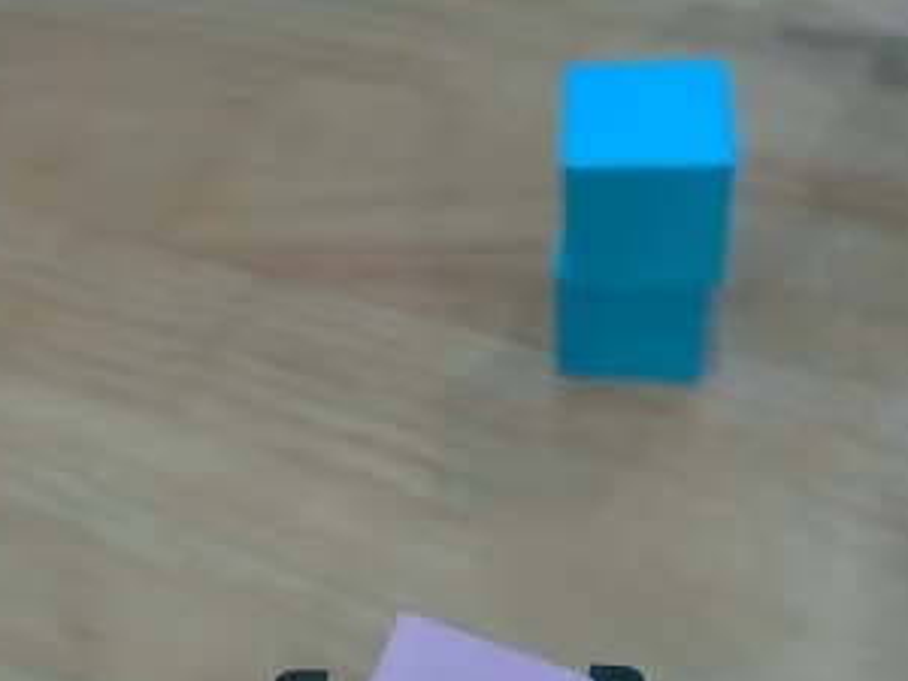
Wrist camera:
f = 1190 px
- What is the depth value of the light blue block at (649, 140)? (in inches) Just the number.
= 8
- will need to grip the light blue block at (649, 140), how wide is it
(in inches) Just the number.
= 1
